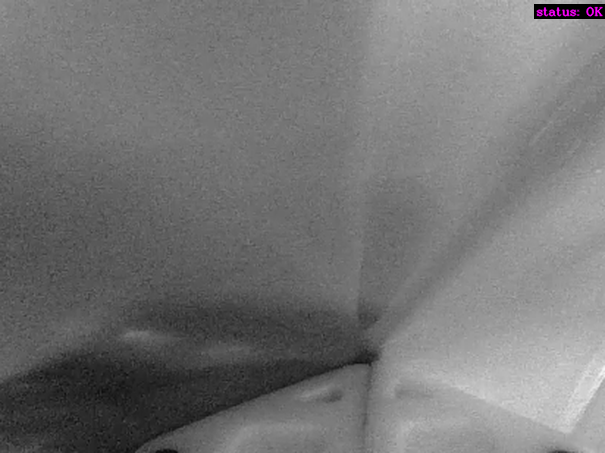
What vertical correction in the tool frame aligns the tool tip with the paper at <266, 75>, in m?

The TCP, moving up or down in the tool frame to center on the paper at <266, 75>, needs to go 0.056 meters up.

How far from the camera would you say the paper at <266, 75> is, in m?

The distance from the camera to the paper at <266, 75> is 0.059 meters.

